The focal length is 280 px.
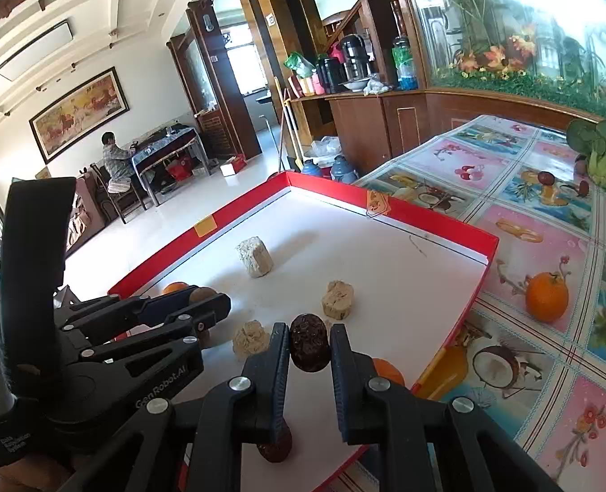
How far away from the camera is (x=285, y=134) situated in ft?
7.148

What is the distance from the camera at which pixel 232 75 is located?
116.74 inches

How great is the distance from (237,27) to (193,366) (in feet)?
18.009

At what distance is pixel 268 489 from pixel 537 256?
10.35 inches

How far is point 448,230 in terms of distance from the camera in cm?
20.7

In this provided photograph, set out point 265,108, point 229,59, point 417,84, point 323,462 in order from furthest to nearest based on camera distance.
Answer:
point 265,108, point 229,59, point 417,84, point 323,462

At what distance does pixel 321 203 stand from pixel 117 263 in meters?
2.590

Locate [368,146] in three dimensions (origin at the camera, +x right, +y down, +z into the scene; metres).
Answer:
(0.377, -0.587, 1.509)

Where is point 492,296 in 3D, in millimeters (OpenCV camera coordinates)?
(139, 35, 166)

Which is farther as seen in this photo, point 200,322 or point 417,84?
point 417,84

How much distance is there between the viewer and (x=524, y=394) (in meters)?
0.103

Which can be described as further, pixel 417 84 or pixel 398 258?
pixel 417 84

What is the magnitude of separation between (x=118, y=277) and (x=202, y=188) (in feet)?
4.893

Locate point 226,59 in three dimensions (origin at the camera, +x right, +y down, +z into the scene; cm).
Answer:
(-97.3, -238.6, 283.4)

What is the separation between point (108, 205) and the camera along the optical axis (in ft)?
10.637

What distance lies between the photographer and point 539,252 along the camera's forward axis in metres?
0.178

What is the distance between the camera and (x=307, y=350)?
4.27 inches

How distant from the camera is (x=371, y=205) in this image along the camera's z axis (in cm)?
25.5

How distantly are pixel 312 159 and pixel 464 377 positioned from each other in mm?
1679

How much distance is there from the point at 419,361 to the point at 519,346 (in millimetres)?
72

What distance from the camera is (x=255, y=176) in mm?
2837

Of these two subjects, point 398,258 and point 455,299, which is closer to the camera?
point 455,299

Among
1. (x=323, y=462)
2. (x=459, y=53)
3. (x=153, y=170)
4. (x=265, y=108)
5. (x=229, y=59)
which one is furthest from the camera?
(x=265, y=108)
